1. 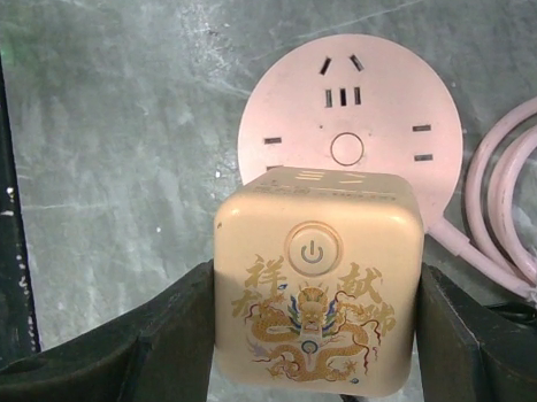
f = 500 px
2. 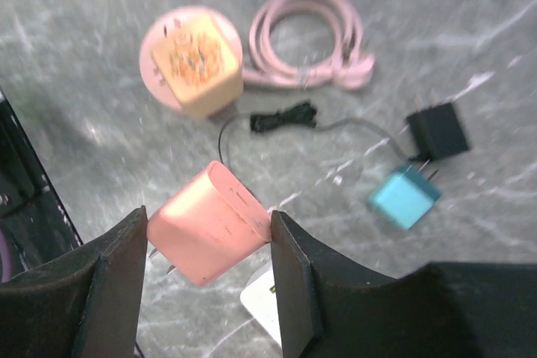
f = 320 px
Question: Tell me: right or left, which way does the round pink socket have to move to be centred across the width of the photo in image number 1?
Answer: left

